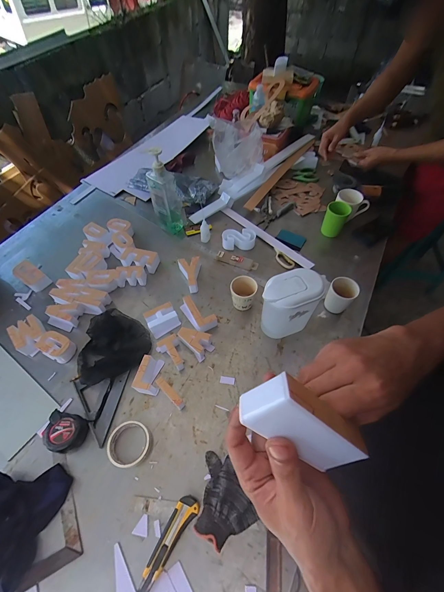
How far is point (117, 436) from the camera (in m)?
0.578
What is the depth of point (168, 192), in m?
0.847
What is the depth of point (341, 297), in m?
0.716
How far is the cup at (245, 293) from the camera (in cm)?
76.8
